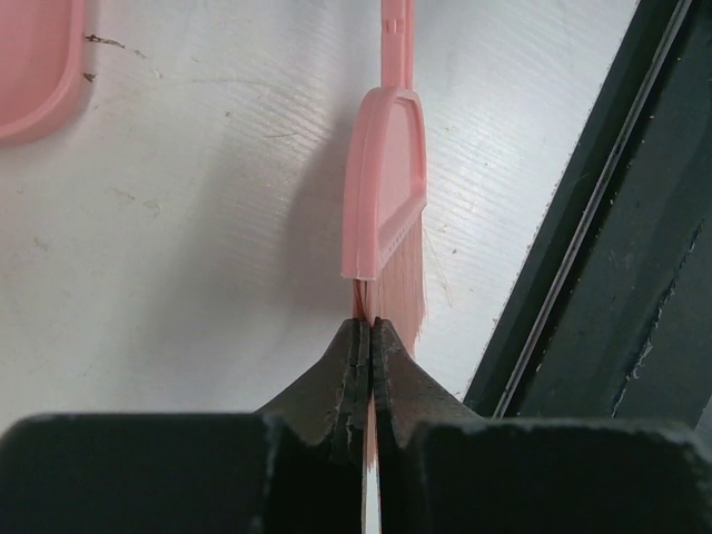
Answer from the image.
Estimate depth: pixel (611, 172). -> 27.3 cm
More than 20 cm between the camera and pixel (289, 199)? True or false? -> True
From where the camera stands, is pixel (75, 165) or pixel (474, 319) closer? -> Pixel (75, 165)
